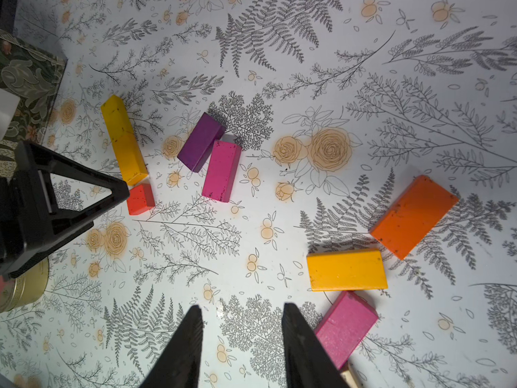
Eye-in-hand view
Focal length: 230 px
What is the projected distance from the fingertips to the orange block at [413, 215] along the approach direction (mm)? 92
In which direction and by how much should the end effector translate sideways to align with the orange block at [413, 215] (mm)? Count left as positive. -137
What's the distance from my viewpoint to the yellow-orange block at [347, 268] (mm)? 196
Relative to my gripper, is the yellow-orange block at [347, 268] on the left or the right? right
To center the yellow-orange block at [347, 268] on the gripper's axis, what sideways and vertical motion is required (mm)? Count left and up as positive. (-90, -58)
